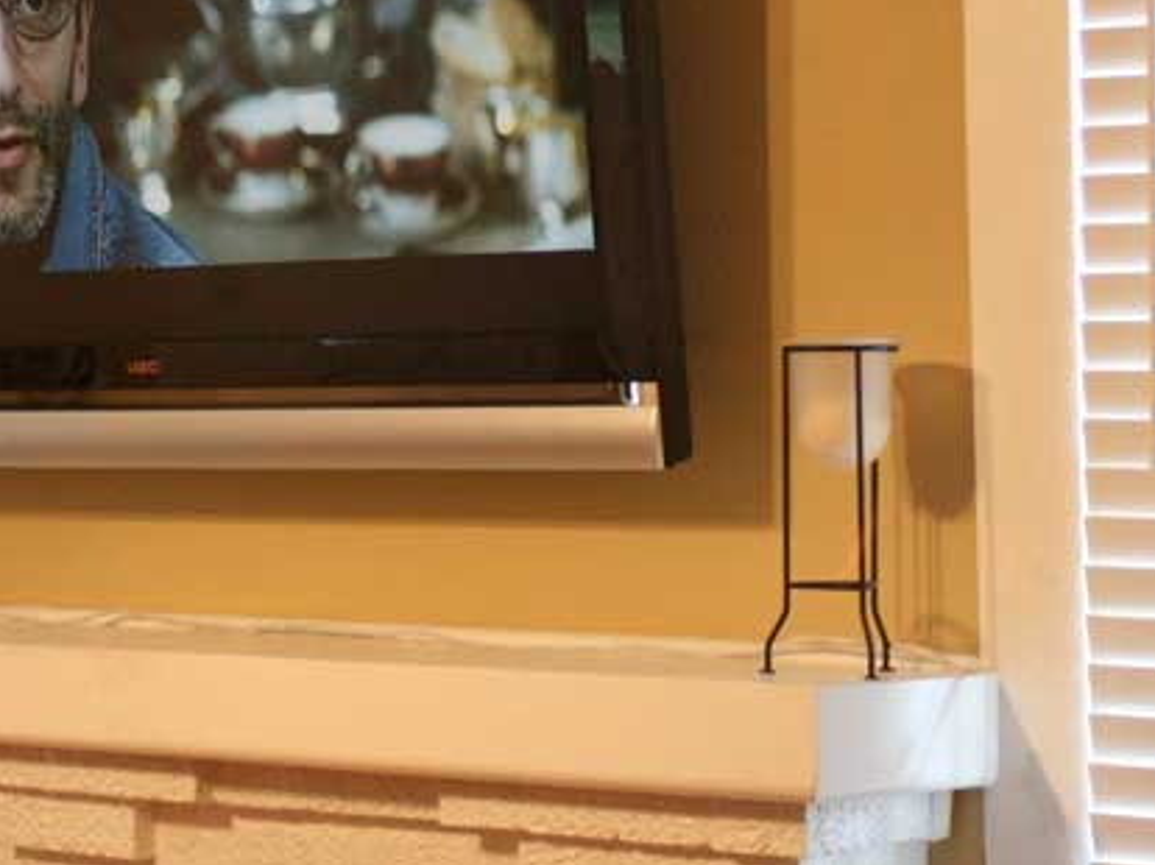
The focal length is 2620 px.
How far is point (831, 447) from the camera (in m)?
2.697
